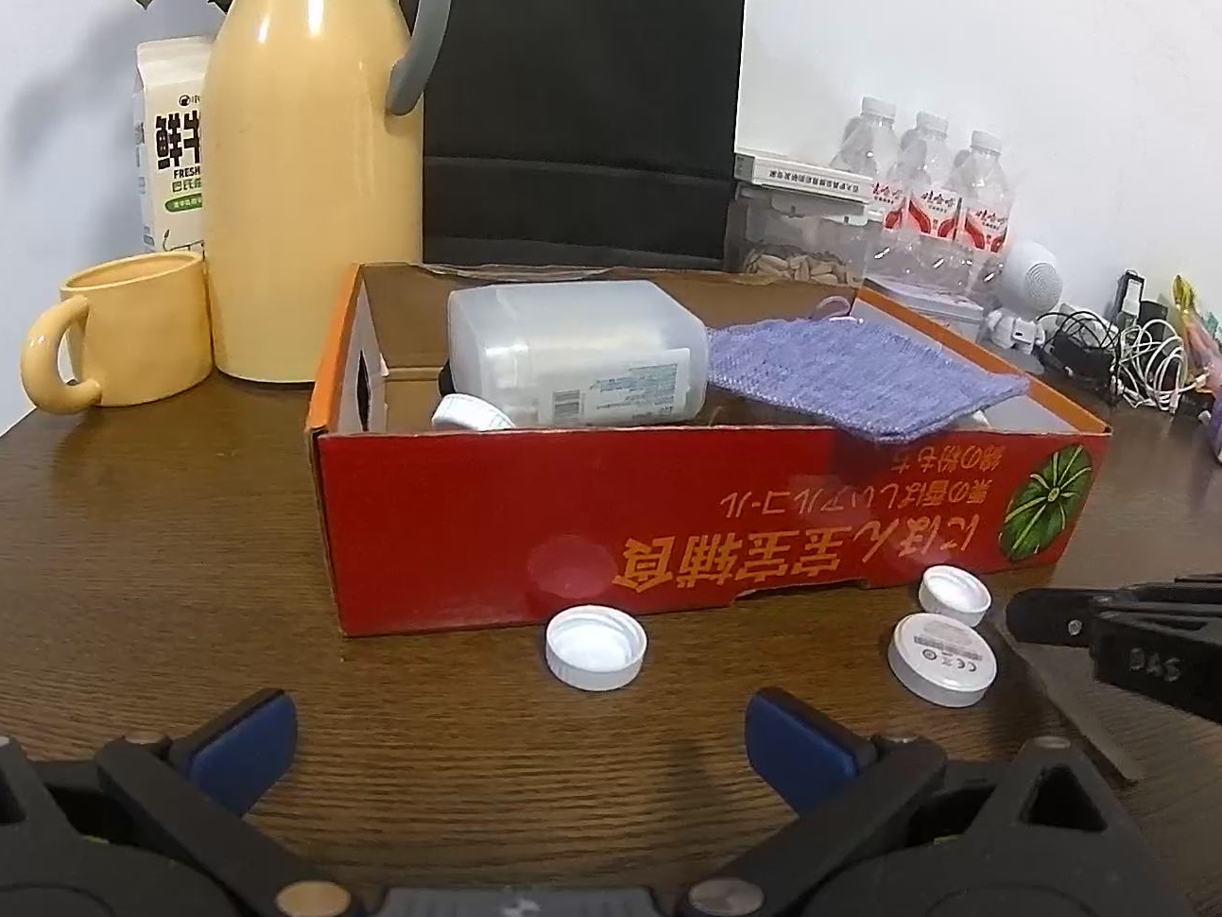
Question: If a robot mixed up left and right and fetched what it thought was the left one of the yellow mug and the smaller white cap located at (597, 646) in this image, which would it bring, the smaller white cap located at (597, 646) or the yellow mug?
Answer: The smaller white cap.

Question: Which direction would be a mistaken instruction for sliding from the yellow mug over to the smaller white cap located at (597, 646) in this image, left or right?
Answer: Left.

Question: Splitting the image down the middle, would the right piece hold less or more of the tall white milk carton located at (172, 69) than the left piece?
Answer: Less.

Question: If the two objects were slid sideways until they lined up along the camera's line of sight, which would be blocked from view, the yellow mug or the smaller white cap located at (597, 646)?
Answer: The yellow mug.

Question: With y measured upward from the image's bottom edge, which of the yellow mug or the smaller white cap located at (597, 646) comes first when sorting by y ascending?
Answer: The smaller white cap.

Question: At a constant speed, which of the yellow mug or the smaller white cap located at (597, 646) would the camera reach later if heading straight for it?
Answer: The yellow mug.

